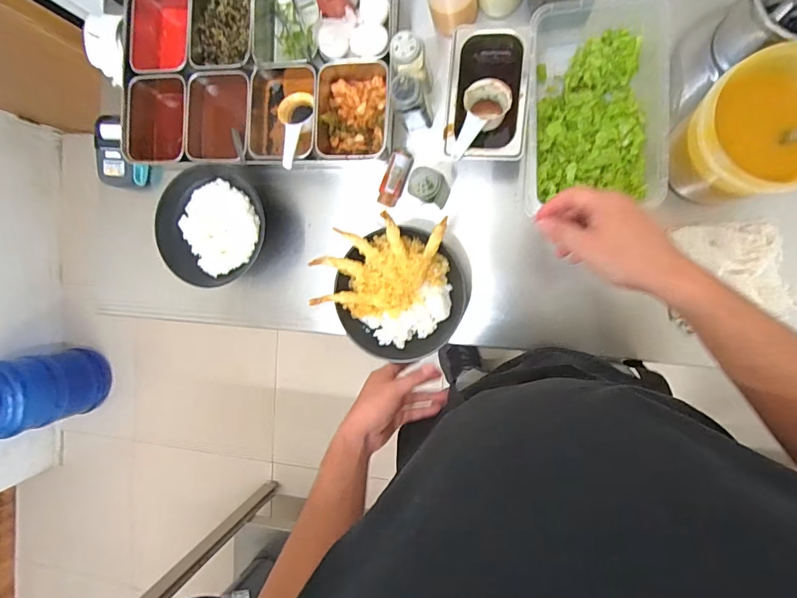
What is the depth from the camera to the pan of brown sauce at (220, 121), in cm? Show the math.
Edge pixels: (218, 72), (215, 161)
True span across the line of sight ≈ 13.5 cm
Span in pixels = √((218 - 215)² + (161 - 72)²) = 89 px
Focal length ≈ 450 px
Distance = focal length × true span / span in pixels = 450 × 13.5 / 89 = 68.3 cm
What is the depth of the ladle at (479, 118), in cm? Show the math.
Edge pixels: (478, 80), (459, 160)
True span across the line of sight ≈ 10.9 cm
Span in pixels = √((478 - 459)² + (160 - 80)²) = 82 px
Distance = focal length × true span / span in pixels = 450 × 10.9 / 82 = 59.8 cm
